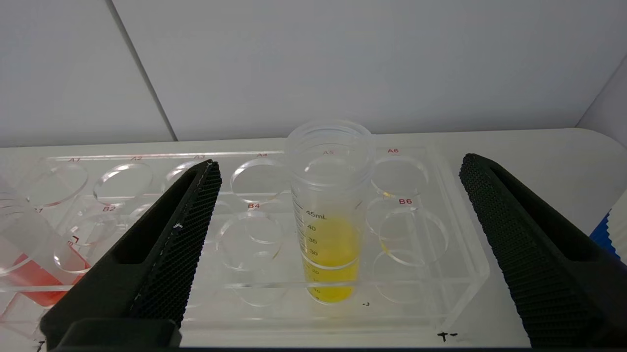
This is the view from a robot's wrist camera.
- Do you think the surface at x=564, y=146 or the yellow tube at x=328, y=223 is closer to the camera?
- The yellow tube at x=328, y=223.
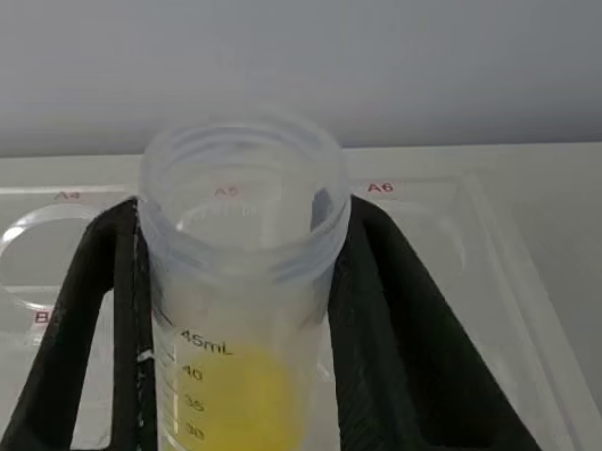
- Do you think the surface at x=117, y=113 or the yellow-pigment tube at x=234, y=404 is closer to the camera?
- The yellow-pigment tube at x=234, y=404.
